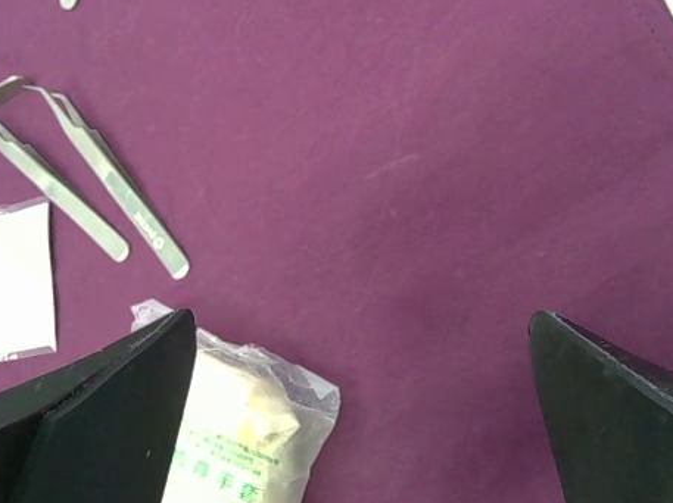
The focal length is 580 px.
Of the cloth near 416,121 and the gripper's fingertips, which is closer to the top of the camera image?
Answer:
The cloth near 416,121.
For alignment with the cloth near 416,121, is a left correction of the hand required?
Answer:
No.
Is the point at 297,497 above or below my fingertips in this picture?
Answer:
Below.
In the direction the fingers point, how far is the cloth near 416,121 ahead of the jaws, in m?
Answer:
Around 0.082 meters.
